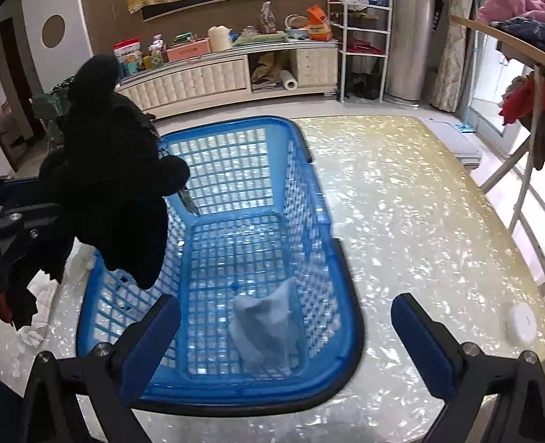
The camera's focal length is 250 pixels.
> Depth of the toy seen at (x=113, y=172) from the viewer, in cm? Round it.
10
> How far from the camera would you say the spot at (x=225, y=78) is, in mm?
1350
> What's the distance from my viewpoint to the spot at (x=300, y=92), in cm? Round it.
147
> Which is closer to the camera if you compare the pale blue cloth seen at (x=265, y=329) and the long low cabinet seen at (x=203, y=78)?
pale blue cloth
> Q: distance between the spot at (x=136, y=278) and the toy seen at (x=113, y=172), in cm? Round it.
7
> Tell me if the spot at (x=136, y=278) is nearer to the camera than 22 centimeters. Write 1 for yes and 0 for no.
1
